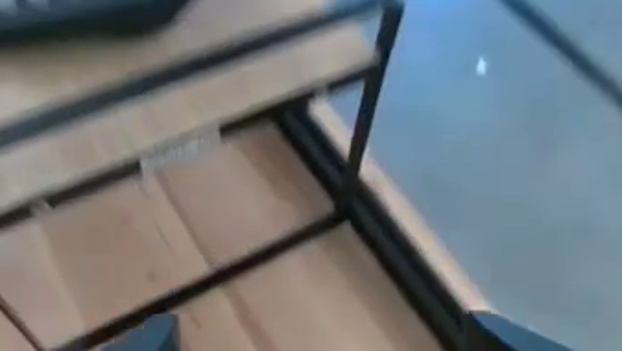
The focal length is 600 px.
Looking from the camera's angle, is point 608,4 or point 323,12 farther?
point 608,4

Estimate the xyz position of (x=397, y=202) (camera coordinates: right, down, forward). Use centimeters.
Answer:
(5.7, 1.9, 40.2)

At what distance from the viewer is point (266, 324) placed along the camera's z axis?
0.36 meters

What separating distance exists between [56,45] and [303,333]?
0.21m

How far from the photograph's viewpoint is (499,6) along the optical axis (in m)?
1.97

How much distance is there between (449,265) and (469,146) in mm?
1282

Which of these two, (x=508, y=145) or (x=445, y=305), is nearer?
(x=445, y=305)

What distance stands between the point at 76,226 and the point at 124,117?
186 mm

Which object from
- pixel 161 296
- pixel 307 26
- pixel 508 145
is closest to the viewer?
pixel 307 26

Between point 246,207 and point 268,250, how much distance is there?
0.04m

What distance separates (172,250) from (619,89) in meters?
1.74

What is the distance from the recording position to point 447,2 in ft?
6.44

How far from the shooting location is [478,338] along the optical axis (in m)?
0.10

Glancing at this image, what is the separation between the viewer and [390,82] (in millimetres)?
1730

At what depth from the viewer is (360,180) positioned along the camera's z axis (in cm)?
39.3

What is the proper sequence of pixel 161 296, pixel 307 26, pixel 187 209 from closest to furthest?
pixel 307 26, pixel 161 296, pixel 187 209

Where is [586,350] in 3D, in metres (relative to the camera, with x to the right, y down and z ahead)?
(0.591, 0.377, 1.295)

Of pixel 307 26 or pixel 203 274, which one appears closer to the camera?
pixel 307 26

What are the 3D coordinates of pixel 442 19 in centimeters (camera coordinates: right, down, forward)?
(39.6, -47.1, 191.3)

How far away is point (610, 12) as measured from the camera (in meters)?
2.01

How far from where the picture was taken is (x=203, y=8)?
28.3cm

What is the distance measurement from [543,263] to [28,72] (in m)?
1.36

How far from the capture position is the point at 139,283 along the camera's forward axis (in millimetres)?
361
